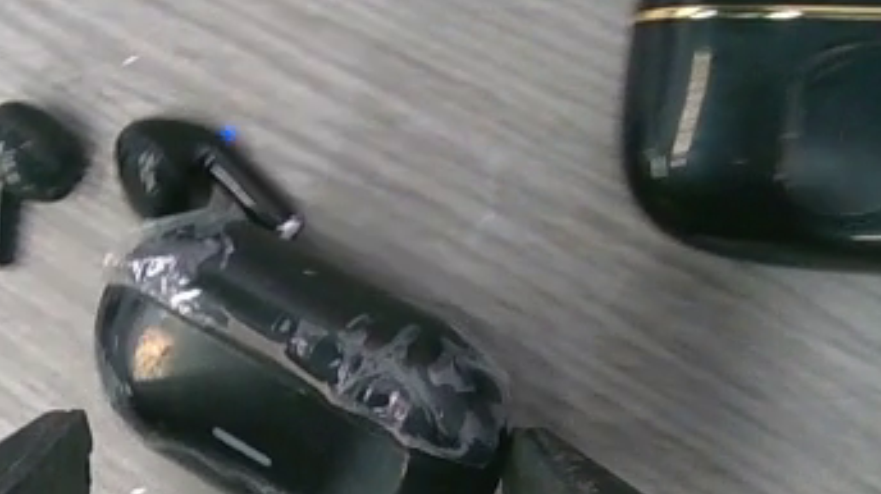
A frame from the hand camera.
**Question:** Looking at the image, is the tiny round black earbud at (37, 157) situated on the gripper's left or right?
**Answer:** left

**Question:** The black charging case at (866, 78) right of the gripper?
**Answer:** Yes.

**Question:** Along the tool's pointing axis, how far past the tip is the black charging case at (866, 78) (centimeters)?
**Answer:** 1.3

**Question:** Tell me the along-axis distance from the gripper's tips to the tiny round black earbud at (37, 157). Measure in centimeters.
**Answer:** 4.8

